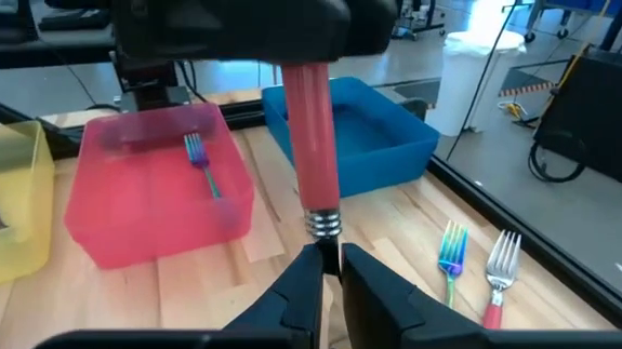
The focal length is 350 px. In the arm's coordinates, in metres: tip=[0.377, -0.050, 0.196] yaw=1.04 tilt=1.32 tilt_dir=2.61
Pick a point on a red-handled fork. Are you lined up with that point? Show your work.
Red-handled fork: at (312, 129)
Spot straight below the gripper: (335, 256)
Gap right in the image ~ -0.008 m
Gap up in the image ~ 0.012 m
Image right, in the arm's axes = (cos(yaw), sin(yaw)) = (cos(1.04), sin(1.04)) = (0.506, 0.862)
Image up, in the arm's axes = (-sin(yaw), cos(yaw)) = (-0.862, 0.506)
Move = gap right * image right + gap up * image up = -0.008 * (0.506, 0.862) + 0.012 * (-0.862, 0.506) = (-0.014, -0.001) m
Goal = tip + move = (0.377, -0.050) + (-0.014, -0.001) = (0.363, -0.051) m
Length of the move = sqrt((-0.014)**2 + (-0.001)**2) = 0.014 m
Lined up (within 0.02 m)? 0.014 < 0.02, so yes
